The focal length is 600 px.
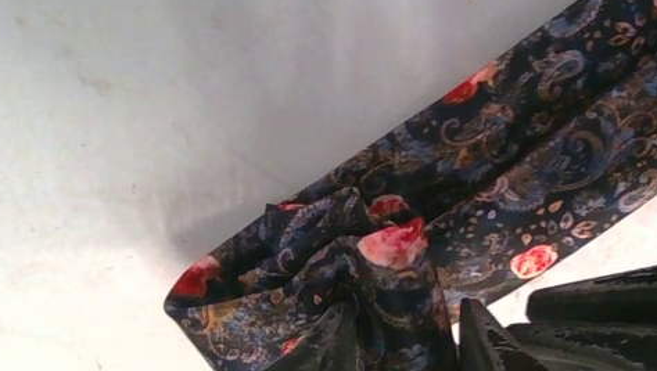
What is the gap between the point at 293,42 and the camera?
5.60 inches

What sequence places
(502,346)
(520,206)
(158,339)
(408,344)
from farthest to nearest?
(158,339) > (520,206) > (408,344) > (502,346)

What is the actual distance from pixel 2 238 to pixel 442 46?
0.12m

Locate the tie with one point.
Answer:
[613,128]

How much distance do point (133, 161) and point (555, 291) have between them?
0.10 metres

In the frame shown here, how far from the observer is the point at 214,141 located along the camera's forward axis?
0.497 ft

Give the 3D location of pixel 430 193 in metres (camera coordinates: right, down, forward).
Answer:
(0.027, 0.002, 0.156)

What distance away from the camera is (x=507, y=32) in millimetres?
142

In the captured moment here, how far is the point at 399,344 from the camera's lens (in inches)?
4.96

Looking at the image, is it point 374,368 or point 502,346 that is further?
point 374,368

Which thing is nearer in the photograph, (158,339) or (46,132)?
(46,132)

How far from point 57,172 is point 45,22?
0.114ft

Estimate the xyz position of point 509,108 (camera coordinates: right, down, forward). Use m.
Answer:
(0.045, -0.019, 0.145)

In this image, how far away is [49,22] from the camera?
14.0 centimetres

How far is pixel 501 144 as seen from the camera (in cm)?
15.0

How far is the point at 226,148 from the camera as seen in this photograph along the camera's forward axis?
0.15 m

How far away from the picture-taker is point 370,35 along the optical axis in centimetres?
14.2

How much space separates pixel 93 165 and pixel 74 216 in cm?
1.5
